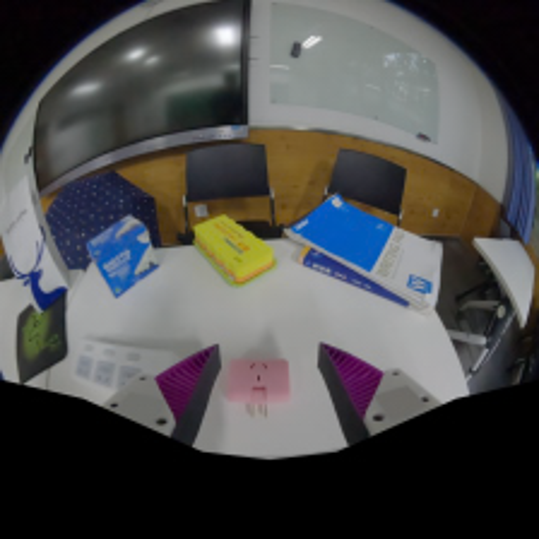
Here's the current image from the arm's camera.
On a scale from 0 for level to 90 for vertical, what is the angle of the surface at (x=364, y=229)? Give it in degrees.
4 degrees.
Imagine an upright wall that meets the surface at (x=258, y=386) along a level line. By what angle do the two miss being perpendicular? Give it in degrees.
7 degrees.
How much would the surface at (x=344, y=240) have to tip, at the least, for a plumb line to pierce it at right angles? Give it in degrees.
3 degrees.
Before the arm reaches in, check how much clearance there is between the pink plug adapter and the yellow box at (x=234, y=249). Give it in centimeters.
13 cm.
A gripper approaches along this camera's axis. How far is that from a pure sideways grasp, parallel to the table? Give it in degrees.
42 degrees.
